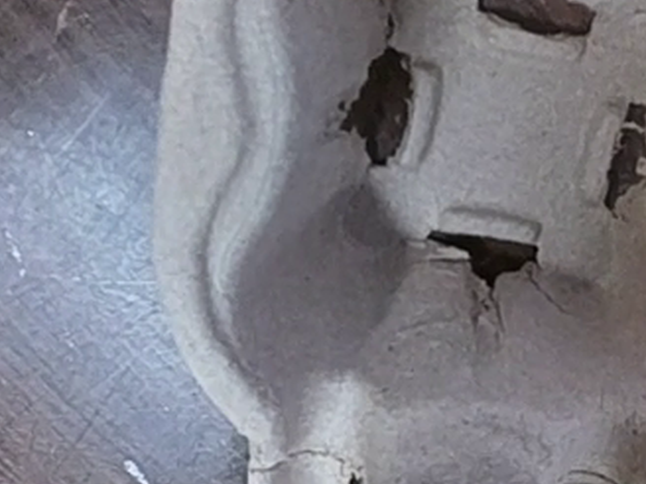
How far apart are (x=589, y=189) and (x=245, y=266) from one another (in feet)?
0.227

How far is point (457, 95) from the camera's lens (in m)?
0.119

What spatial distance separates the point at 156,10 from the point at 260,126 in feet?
0.181

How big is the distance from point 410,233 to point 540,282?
0.027 m

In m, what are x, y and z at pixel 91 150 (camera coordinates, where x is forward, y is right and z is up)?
(0.134, -0.049, 0.018)

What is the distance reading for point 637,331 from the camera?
4.33 inches

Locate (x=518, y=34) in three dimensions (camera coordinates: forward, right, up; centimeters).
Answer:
(11.4, 3.5, 3.8)

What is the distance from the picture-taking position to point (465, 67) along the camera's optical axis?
117 mm

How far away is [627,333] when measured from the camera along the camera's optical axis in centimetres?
11.0

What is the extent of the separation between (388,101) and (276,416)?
6.1 centimetres

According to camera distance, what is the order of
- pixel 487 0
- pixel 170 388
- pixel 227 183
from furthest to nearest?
pixel 170 388 → pixel 487 0 → pixel 227 183

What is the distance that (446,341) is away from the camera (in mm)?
107

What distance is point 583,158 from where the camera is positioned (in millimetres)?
120

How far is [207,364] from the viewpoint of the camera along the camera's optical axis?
97 mm

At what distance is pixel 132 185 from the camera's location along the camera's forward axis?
0.444 ft

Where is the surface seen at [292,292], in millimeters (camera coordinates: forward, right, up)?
(104, -5, -8)

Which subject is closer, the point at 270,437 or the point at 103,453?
the point at 270,437

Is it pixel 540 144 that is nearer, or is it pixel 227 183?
pixel 227 183

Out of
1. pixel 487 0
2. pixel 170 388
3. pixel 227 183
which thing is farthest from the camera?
pixel 170 388

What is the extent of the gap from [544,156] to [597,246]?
0.072ft

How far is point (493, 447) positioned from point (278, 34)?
0.220 ft

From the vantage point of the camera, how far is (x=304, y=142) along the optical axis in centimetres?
9.1

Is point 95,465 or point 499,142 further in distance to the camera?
point 95,465
